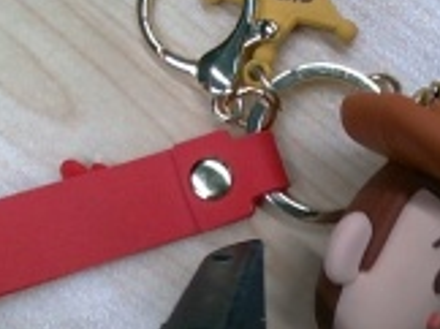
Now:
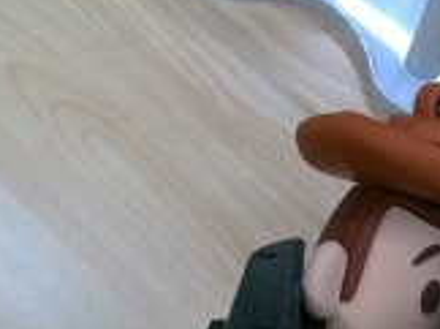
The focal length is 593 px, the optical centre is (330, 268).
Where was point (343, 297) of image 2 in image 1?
moved
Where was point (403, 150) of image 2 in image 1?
moved
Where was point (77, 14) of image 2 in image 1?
out of view
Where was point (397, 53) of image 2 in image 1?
out of view
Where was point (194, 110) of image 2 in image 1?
out of view
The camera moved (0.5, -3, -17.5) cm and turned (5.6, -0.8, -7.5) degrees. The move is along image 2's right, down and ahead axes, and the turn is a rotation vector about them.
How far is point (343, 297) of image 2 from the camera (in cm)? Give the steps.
Same point in image 1: it moved, so can't triangulate
Depth by eye ~ 9.1 cm
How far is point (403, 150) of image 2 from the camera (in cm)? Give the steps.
Same point in image 1: it moved, so can't triangulate
Depth by eye ~ 8.5 cm
